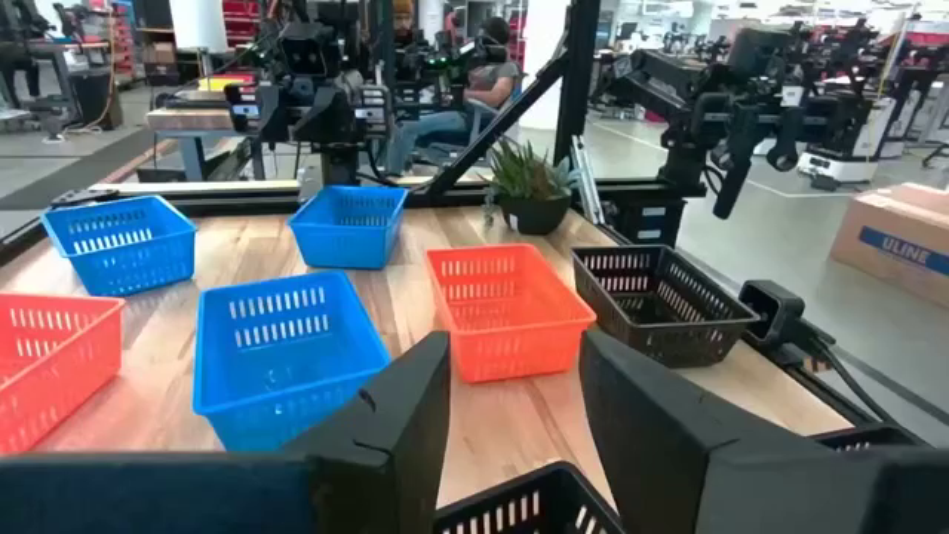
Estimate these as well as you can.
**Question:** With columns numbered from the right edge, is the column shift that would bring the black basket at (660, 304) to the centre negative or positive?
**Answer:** positive

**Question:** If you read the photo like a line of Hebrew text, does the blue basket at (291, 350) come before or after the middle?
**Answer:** after

